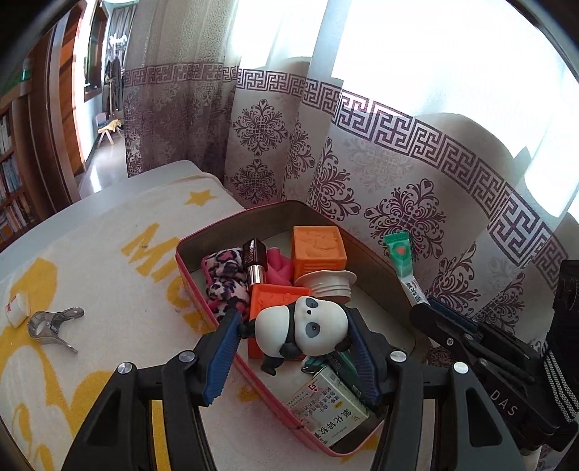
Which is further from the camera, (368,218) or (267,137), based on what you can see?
(267,137)

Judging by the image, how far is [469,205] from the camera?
210 mm

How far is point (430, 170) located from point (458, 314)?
7.57 inches

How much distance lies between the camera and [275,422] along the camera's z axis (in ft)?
0.50

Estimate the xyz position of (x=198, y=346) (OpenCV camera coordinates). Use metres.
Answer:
(-0.040, 0.039, 0.083)

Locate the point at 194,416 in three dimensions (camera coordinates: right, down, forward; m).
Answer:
(-0.029, 0.048, 0.048)

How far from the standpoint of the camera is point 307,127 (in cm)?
33.3

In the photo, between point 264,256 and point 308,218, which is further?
point 308,218

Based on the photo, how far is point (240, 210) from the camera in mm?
348

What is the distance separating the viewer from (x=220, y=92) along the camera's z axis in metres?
0.45

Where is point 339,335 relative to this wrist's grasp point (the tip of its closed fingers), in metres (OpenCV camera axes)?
(0.022, 0.003, -0.032)

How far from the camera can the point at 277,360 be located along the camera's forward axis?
9.9cm

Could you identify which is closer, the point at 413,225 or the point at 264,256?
the point at 264,256

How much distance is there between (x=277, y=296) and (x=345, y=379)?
0.297 ft

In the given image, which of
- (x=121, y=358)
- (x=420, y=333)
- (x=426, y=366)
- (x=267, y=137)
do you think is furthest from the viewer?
(x=267, y=137)

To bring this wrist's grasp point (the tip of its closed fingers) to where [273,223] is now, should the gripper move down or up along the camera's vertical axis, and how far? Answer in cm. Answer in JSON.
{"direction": "up", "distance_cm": 7.8}

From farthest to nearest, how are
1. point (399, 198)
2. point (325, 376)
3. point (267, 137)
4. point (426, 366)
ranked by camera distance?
point (267, 137), point (399, 198), point (325, 376), point (426, 366)

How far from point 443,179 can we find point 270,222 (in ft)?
0.80

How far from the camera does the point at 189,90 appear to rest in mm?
364

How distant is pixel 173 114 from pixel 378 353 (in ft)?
1.83

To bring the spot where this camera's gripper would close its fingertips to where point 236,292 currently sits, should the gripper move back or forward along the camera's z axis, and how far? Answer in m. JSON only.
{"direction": "forward", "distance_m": 0.067}

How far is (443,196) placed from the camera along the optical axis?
240 millimetres

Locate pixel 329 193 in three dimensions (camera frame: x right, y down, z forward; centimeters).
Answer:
(4.9, -8.2, 28.9)

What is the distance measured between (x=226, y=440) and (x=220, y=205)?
0.33 metres

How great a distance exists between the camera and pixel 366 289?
26.8cm

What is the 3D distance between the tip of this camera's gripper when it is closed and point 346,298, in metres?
0.10

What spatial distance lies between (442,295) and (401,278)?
0.316ft
